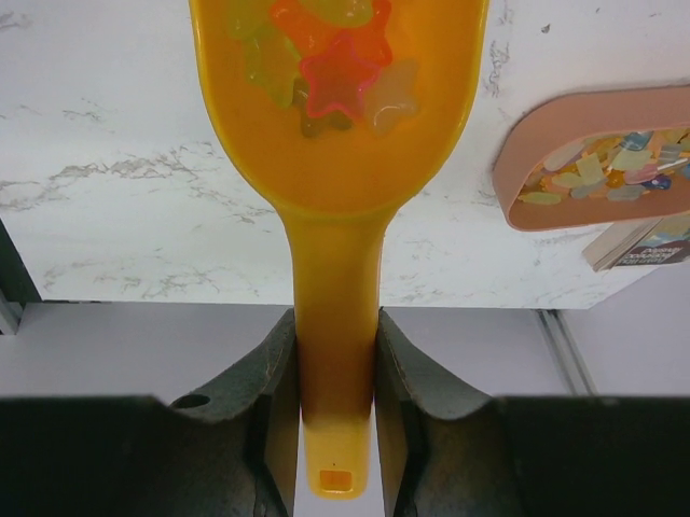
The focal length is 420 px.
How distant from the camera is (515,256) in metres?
0.46

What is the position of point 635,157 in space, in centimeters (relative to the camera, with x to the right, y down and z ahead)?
(21.8, -7.6, 31.1)

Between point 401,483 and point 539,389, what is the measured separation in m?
0.63

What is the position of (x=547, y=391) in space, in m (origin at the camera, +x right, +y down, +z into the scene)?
(0.299, 0.193, 0.614)

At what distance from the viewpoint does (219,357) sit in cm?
48.8

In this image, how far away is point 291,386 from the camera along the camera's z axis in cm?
9.8

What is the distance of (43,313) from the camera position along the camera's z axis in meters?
0.45

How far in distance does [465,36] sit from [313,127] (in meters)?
0.04

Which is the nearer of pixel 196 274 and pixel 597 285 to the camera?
pixel 196 274

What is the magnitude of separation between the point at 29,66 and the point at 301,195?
207 mm

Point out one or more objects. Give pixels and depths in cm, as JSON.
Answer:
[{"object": "yellow-orange scoop", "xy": [336, 248], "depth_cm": 10.3}]

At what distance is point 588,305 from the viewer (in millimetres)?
626

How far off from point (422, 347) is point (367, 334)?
49.0cm

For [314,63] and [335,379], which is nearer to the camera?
[314,63]

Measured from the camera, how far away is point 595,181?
32.7 centimetres

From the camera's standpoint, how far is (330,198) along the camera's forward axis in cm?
9.7

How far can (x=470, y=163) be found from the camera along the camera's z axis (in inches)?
12.69

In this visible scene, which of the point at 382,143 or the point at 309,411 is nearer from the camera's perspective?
the point at 382,143
